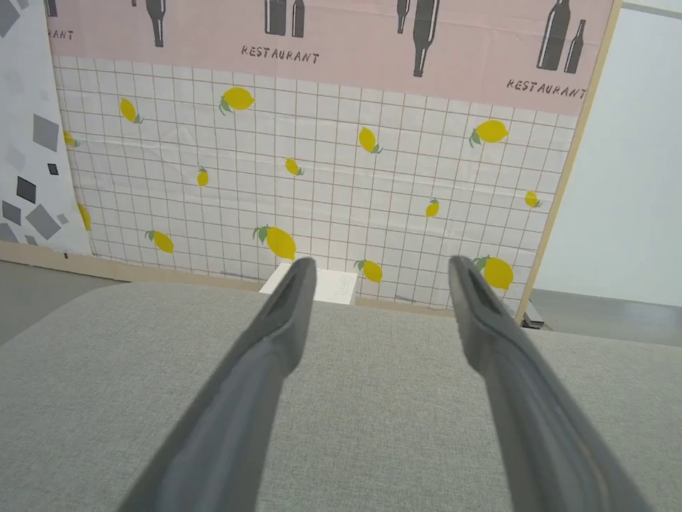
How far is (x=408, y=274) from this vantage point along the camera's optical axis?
3.095ft

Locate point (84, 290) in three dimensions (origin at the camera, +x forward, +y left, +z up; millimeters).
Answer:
(1062, 751, -100)

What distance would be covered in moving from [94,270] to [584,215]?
1.482m

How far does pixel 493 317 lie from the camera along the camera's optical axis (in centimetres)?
8.8

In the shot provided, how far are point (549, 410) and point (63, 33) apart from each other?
1154 millimetres

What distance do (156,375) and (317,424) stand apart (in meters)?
0.156

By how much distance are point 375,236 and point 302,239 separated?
196mm

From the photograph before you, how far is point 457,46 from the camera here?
0.704 meters

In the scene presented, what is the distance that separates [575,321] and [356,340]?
39.98 inches

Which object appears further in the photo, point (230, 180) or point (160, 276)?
point (160, 276)

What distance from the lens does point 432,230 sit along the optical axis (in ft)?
2.889

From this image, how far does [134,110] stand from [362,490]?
3.152ft

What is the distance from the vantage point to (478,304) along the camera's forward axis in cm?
9.4

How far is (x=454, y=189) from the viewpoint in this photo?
0.828m

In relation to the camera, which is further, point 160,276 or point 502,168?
point 160,276

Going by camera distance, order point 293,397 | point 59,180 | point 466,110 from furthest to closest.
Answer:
point 59,180, point 466,110, point 293,397

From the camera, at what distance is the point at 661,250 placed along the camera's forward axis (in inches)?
38.42

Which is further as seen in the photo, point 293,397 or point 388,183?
point 388,183

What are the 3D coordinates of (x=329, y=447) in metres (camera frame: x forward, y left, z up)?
(0.263, 0.008, -0.142)

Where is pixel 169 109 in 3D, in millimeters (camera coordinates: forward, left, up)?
(850, 412, 352)

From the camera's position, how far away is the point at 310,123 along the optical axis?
0.816 meters

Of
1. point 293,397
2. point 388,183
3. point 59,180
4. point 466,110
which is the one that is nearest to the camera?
point 293,397

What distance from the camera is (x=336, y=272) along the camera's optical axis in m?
0.971
